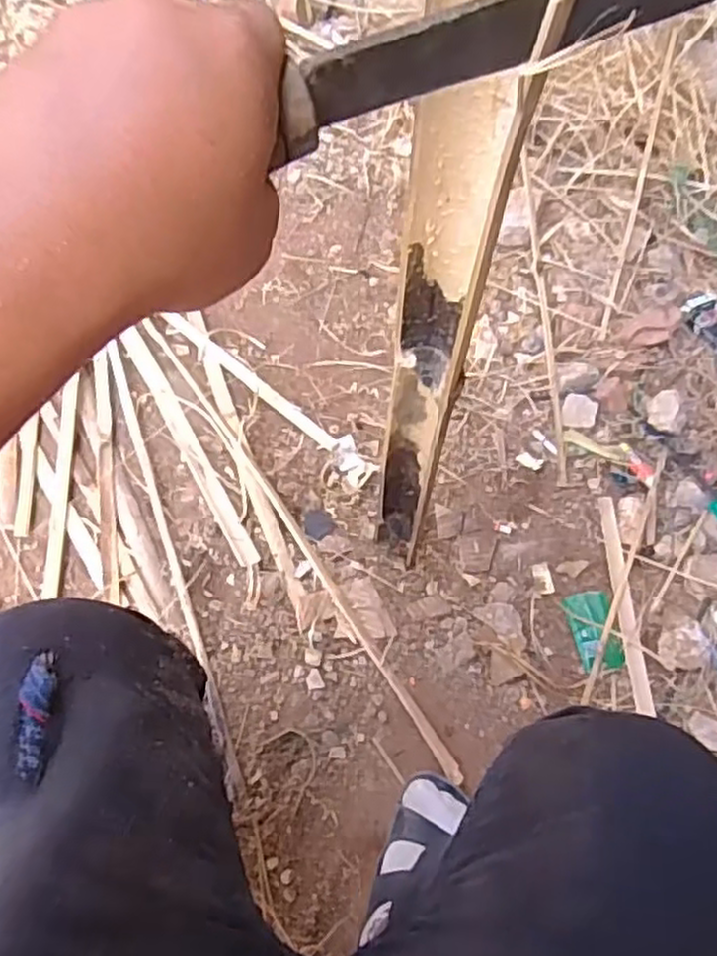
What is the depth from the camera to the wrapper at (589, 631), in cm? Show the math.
Opposite edges: (588, 590), (609, 670)
Real size across the line of sight ~ 10.0 cm
Size in the image = sqrt((609 - 588)**2 + (670 - 590)**2) = 83 px
Focal length ~ 730 px
Distance = focal length * real size / size in the image = 730 * 10.0 / 83 = 88.0 cm
